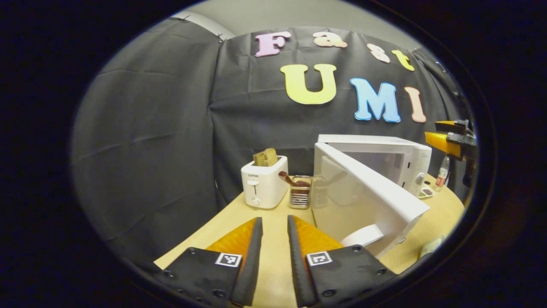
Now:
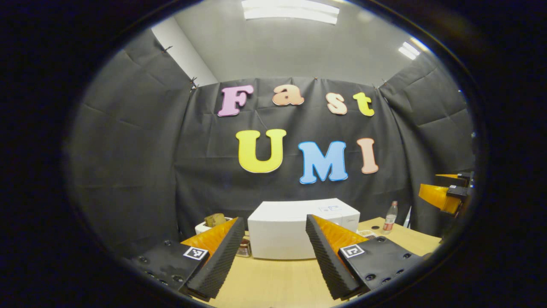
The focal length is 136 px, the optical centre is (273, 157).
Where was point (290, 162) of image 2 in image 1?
[344, 96]
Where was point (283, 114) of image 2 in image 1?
[328, 53]
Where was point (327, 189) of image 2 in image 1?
[382, 129]
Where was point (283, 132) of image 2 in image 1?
[333, 67]
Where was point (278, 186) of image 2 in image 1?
[332, 120]
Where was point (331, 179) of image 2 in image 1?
[385, 119]
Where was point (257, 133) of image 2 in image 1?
[304, 67]
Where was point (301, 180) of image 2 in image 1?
[357, 115]
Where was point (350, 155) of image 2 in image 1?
[401, 99]
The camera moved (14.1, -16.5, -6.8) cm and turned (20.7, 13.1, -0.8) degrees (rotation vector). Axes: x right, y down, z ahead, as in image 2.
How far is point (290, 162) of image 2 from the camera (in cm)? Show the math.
Same point in image 1: (344, 96)
Lens distortion: too large to triangulate
Depth by eye ≈ 92.5 cm
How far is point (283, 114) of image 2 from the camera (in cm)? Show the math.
Same point in image 1: (328, 53)
Lens distortion: too large to triangulate
Depth by eye ≈ 100.6 cm
